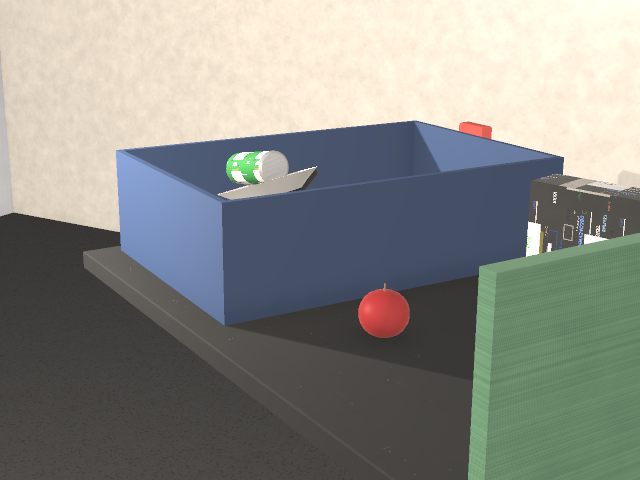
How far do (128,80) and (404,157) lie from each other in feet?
10.61

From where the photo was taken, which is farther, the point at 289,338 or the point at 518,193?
the point at 518,193

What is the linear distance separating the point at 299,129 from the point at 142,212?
294.6 cm

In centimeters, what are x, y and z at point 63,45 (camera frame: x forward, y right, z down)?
(504.4, -130.0, -98.6)

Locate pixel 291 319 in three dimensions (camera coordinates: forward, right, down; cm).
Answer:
(136.0, -3.9, 10.9)

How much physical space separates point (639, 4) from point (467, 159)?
7.035 ft

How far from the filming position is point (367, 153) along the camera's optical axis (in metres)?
1.86

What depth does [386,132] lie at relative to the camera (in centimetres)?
187.3

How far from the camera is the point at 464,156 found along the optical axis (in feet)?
5.85

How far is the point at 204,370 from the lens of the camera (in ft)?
11.43

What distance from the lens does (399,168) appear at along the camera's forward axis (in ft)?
6.26

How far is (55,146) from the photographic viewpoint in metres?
5.24

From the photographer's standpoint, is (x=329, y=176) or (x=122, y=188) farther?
(x=329, y=176)

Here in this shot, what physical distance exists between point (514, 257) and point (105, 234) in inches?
149.93

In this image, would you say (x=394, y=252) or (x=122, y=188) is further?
(x=122, y=188)

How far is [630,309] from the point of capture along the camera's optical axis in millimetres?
865

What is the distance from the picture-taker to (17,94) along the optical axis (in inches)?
208.39
